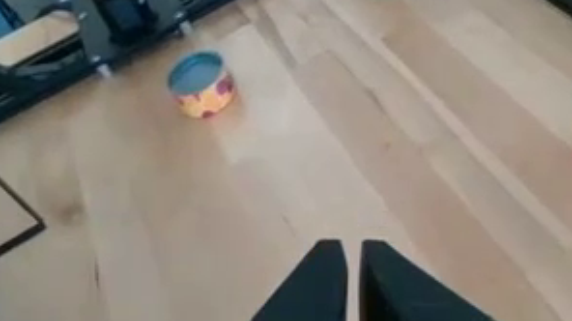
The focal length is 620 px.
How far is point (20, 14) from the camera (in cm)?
195.6
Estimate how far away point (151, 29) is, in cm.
73.0
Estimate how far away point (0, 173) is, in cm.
66.9
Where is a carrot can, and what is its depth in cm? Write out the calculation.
Pixel: (200, 80)
Endpoints: (176, 98), (227, 70)
Size in pixels = sqrt((227 - 176)^2 + (98 - 70)^2) = 58 px
Actual size: about 5.7 cm
Depth = focal length * actual size / size in pixels = 620 * 5.7 / 58 = 60.9 cm
